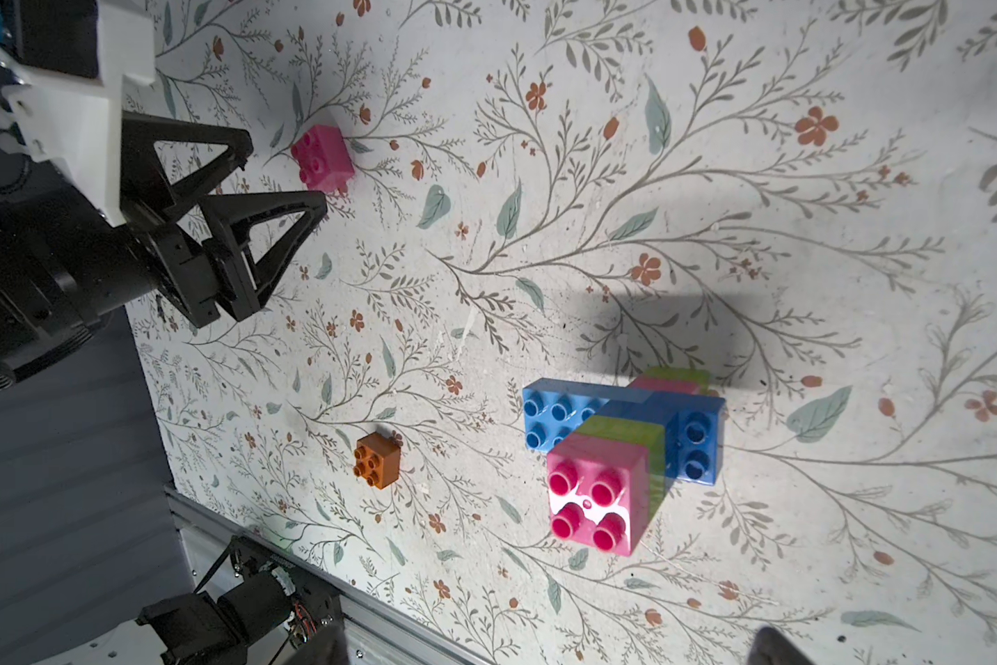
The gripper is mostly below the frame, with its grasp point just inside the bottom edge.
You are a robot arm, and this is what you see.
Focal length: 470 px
Should the TCP slide left or right to align with the pink end brick located at [318, 152]? Answer in a sentence.
=> Measured against the claw, the pink end brick located at [318, 152] lies left.
distance from fingertips to the orange brick located at [374, 450]? A rough figure will do. Answer in a sentence.
=> The gap between the jaw tips and the orange brick located at [374, 450] is about 32cm.
What's the approach distance from the fingertips to the lime-green brick located at [639, 433]? A rough figure will do. Answer in a sentence.
=> In the gripper's forward direction, the gap from the tips to the lime-green brick located at [639, 433] measures 9cm.
how far ahead along the gripper direction is the pink end brick located at [318, 152]
A rough figure will do. Answer in a sentence.
=> In the pointing direction, the distance still to close between the jaws and the pink end brick located at [318, 152] is 29cm.
For alignment with the lime-green brick located at [639, 433], what lateral step should the arm take? A rough figure will do. Answer in a sentence.
=> Seen from the wrist camera, the lime-green brick located at [639, 433] is offset from the fingertips by 3cm right.
